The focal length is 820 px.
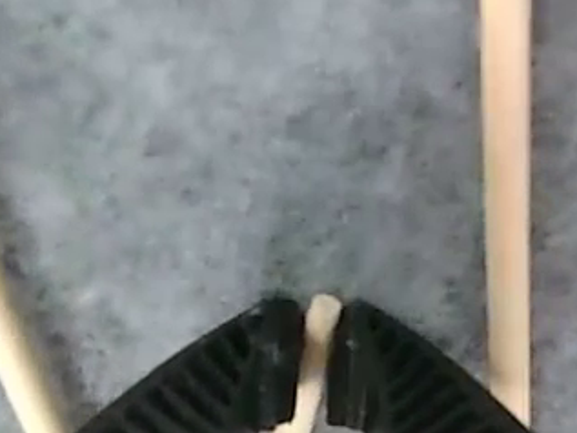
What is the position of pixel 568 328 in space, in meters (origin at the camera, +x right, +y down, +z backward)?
(0.040, 0.016, -0.115)

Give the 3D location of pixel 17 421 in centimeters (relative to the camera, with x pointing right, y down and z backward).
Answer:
(-4.1, 3.1, -13.2)

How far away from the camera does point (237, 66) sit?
10.1 centimetres

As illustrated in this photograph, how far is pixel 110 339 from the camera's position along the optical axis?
0.123 metres

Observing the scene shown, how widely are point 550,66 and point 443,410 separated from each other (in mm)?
44

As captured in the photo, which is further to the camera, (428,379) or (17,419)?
(17,419)

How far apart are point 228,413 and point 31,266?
3.7 cm

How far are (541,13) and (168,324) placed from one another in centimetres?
6.7

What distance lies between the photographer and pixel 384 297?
0.115 m

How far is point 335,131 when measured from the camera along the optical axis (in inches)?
4.09

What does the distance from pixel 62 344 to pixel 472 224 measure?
6.2 centimetres

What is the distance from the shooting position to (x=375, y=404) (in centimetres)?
10.4

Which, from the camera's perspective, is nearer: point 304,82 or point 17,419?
point 304,82

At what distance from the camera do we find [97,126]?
10.6 cm

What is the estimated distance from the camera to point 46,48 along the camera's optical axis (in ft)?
0.335

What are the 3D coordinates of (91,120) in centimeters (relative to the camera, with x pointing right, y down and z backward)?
(-2.5, -1.2, -10.6)

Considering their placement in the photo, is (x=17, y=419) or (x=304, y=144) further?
(x=17, y=419)

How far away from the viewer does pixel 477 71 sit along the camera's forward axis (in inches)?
3.86

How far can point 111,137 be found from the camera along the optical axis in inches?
4.21

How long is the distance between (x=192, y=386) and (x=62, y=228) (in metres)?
0.028
